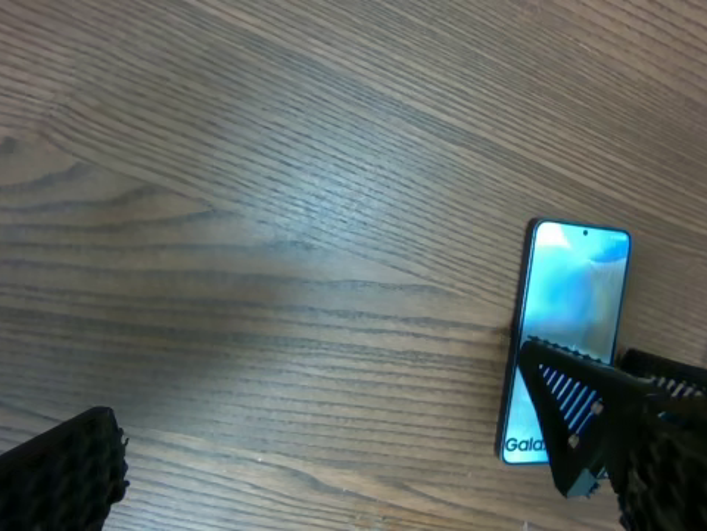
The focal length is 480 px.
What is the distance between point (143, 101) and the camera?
232 mm

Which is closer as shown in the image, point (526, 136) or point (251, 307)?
point (251, 307)

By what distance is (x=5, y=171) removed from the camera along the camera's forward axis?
22.0cm

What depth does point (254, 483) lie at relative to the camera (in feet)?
0.879

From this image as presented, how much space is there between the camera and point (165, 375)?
0.249 meters

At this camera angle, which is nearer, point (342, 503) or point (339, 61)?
point (339, 61)

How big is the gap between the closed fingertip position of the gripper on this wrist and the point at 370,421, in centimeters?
19.8

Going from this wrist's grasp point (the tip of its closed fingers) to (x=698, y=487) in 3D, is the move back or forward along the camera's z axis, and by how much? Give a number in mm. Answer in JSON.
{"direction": "back", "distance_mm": 29}

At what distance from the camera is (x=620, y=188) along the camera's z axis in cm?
31.6

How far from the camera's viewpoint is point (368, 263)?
273 millimetres

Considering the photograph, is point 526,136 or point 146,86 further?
point 526,136

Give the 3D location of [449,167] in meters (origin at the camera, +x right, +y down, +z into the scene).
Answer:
(0.057, -0.057, 0.280)

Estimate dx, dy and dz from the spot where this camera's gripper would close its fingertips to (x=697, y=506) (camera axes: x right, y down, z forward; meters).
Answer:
(0.049, 0.000, -0.029)

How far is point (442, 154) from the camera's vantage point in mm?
278

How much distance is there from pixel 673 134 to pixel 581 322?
146 millimetres

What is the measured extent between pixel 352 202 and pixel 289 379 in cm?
10.4

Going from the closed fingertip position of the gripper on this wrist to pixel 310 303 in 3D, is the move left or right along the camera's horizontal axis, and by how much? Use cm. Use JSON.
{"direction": "left", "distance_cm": 2.4}

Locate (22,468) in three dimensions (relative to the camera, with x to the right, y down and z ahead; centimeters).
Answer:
(-4.9, 3.0, 7.1)

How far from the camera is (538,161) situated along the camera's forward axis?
11.66 inches

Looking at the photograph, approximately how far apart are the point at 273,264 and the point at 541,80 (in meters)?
0.197

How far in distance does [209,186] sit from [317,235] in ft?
0.201

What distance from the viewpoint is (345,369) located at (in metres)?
0.276

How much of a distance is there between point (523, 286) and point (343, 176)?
0.134 meters

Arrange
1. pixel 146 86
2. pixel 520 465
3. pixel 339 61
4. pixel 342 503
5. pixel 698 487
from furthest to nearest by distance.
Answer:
pixel 520 465
pixel 342 503
pixel 339 61
pixel 146 86
pixel 698 487

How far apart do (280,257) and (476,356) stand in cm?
13.7

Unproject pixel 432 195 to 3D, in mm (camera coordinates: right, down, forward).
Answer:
(46, -41, 279)

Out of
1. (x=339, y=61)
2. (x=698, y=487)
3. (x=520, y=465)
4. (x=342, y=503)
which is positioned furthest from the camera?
(x=520, y=465)
